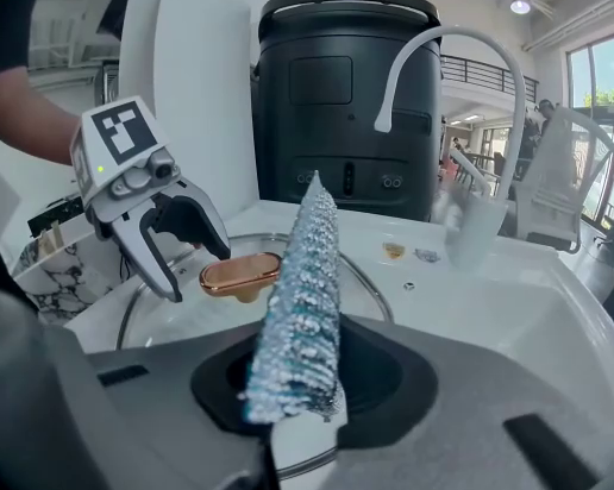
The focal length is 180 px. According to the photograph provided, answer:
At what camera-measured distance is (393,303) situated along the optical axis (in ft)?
0.707

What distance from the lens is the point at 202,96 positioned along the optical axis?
0.819ft

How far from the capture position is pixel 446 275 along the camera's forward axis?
23.4 cm

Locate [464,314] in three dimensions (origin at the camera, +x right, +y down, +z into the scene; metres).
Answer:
(0.206, 0.098, 0.184)

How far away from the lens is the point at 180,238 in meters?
0.225

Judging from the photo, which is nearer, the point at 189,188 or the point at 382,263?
the point at 189,188

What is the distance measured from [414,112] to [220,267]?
52.4cm

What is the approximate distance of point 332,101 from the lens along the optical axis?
1.158 ft

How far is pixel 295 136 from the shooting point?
1.391 ft

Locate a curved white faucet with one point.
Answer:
(450,31)

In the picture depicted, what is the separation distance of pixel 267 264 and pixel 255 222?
221 millimetres

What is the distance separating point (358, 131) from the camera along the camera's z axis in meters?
0.380

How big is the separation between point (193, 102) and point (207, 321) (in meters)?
0.366

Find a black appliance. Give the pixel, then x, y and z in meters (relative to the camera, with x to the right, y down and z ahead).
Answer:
[345, 106], at (0.091, -0.334, 0.353)

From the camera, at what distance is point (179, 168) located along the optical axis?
0.171m

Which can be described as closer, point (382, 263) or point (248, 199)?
point (382, 263)

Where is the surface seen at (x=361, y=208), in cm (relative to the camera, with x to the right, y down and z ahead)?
(15.3, -10.2, 48.5)

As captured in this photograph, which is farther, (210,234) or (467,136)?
(467,136)

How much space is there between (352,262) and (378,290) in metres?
0.062
